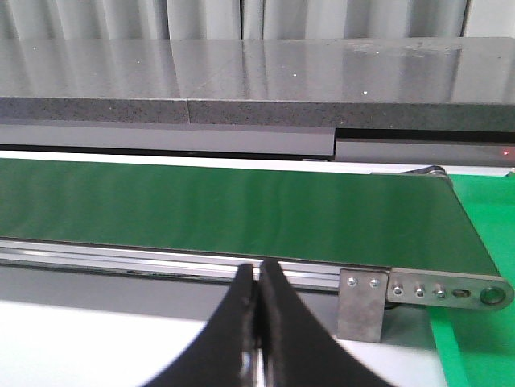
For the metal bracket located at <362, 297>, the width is 33 millimetres.
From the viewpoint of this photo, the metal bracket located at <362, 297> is 297 millimetres away.
